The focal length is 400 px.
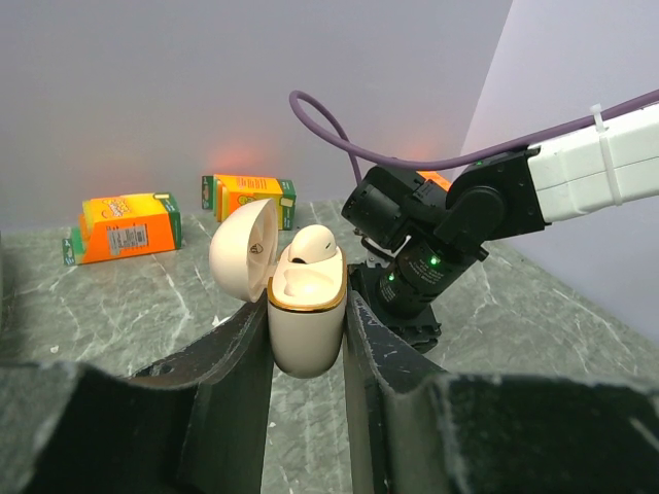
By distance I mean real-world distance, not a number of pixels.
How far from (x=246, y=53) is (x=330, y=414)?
1.779 ft

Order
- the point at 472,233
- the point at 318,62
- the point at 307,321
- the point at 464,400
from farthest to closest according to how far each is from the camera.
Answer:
the point at 318,62
the point at 472,233
the point at 307,321
the point at 464,400

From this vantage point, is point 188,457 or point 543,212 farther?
point 543,212

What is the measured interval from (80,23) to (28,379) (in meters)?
0.64

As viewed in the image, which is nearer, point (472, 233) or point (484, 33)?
point (472, 233)

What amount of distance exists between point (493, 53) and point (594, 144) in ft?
2.27

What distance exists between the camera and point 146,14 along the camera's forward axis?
1.789ft

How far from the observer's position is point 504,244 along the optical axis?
2.687 feet

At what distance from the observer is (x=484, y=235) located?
0.994ft

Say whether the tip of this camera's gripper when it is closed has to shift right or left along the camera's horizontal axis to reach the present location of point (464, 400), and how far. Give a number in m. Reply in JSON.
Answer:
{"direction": "right", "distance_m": 0.017}

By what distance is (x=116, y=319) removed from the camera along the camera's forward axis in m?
0.49

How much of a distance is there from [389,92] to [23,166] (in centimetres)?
62.6

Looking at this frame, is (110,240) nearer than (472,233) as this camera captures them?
No

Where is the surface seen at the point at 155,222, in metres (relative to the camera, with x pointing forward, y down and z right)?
(0.590, -0.039, -0.253)

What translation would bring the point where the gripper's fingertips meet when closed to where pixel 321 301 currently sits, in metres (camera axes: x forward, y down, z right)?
(-0.037, -0.003, 0.004)

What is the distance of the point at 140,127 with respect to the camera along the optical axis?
620 mm

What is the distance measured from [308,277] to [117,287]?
0.50 metres

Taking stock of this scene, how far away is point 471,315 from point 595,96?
436 mm

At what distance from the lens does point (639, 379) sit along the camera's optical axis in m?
0.54

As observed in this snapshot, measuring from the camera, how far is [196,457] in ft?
0.20

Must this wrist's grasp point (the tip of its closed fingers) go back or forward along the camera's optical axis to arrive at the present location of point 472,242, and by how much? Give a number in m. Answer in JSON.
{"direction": "forward", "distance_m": 0.160}

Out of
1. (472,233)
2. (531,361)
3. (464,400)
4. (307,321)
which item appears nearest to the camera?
(464,400)

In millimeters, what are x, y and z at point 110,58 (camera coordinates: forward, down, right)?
(552, -265, -301)

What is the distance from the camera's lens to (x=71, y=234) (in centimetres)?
59.5

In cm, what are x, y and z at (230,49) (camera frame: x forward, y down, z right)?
(61.8, -30.8, -15.1)

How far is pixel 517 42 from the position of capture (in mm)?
781

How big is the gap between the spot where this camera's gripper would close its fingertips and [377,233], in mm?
219
